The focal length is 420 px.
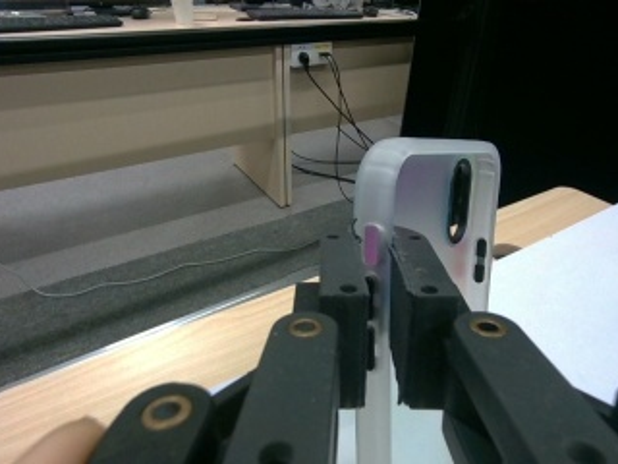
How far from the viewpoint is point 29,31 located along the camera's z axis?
1107 millimetres

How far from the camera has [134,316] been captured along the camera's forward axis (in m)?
1.31

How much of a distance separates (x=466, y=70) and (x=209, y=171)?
1310mm

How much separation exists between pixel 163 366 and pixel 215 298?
1028mm

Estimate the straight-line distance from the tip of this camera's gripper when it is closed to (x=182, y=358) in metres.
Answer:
0.32

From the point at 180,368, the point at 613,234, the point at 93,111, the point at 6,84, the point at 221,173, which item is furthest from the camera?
the point at 221,173

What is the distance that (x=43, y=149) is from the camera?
1290mm

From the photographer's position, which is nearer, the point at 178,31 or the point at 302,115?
the point at 178,31

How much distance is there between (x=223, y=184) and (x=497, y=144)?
48.37 inches

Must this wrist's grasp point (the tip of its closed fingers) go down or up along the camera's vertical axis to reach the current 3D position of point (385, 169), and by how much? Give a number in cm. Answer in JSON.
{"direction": "up", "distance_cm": 2.4}

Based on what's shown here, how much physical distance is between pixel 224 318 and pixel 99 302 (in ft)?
3.64

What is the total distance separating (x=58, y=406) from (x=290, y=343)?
0.35 m

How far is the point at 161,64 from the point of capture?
131.2cm

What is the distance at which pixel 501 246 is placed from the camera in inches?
20.03

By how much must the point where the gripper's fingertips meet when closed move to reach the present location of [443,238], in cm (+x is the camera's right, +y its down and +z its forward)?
(3.5, -0.4, 4.8)

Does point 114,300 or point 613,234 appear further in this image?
point 114,300

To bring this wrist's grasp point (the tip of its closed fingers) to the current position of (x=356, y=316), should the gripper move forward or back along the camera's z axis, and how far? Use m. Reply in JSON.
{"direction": "back", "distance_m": 0.031}

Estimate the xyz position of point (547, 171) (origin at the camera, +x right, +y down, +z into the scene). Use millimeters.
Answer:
(713, -182, 1203)

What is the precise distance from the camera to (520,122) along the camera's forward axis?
4.083 feet

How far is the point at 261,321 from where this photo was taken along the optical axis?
0.42m

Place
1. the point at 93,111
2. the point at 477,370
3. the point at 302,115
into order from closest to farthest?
1. the point at 477,370
2. the point at 93,111
3. the point at 302,115

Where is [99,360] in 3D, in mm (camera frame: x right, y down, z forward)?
(-184, 113, 378)

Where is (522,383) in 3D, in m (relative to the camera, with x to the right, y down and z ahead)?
(0.030, 0.021, 0.056)

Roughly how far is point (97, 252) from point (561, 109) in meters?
1.60

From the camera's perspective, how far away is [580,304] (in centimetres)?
40.0

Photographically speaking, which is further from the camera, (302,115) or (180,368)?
(302,115)

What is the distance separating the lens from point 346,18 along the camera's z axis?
1.51m
